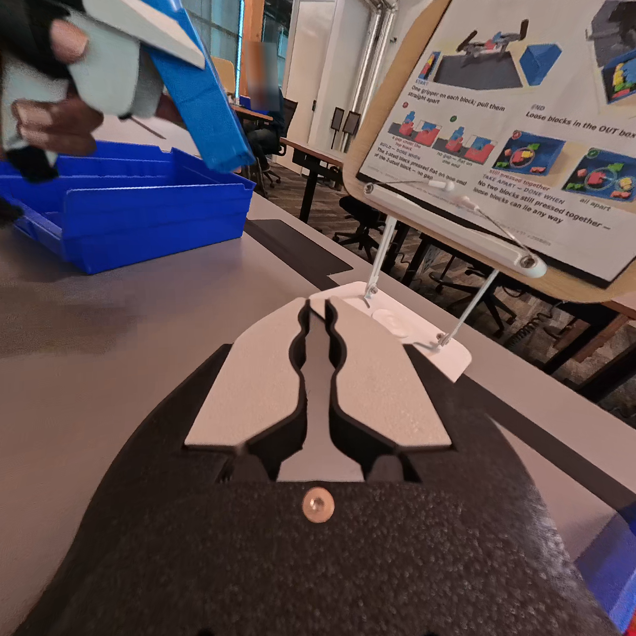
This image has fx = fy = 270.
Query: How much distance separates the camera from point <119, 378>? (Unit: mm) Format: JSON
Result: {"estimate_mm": 229}
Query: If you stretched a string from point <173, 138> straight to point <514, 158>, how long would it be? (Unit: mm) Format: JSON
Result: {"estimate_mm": 920}
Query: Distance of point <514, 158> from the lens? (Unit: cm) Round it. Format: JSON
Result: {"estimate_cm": 26}
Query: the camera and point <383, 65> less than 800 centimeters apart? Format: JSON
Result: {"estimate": true}
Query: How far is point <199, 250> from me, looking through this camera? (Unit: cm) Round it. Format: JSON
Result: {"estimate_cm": 44}
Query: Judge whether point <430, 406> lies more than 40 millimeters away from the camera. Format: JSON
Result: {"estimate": true}
